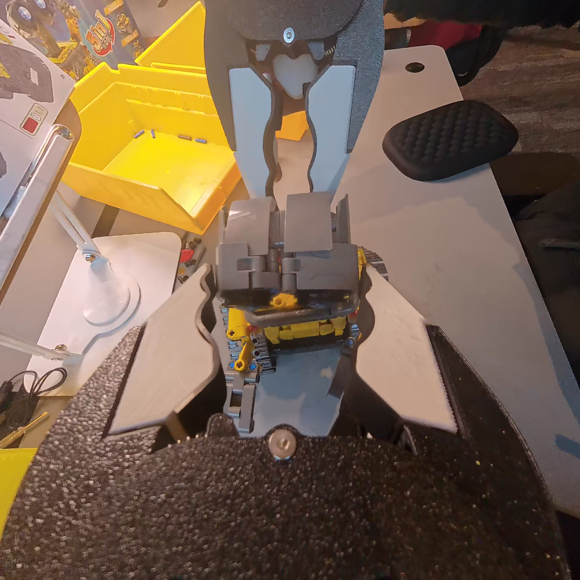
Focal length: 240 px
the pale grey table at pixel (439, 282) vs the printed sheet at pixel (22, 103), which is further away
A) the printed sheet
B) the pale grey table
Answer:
B)
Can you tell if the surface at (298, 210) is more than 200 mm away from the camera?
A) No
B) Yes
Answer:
A)
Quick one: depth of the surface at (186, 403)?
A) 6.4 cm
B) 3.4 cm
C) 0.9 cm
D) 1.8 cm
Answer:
A)
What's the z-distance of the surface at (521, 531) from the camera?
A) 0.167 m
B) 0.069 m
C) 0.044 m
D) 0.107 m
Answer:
C)
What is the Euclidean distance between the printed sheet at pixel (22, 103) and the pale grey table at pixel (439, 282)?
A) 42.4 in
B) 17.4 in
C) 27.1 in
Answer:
B)
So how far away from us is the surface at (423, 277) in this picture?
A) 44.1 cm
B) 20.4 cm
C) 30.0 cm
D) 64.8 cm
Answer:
C)
